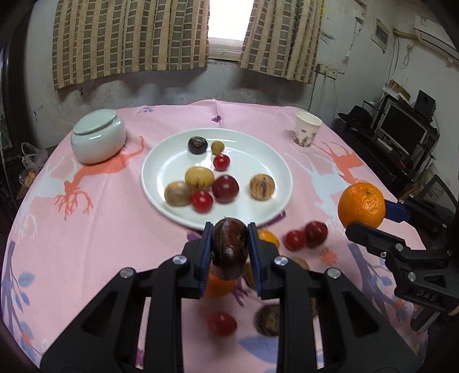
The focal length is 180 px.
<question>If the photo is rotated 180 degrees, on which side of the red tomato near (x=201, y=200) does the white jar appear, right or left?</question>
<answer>right</answer>
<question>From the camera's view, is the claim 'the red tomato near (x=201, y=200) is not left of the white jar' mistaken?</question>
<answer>no</answer>
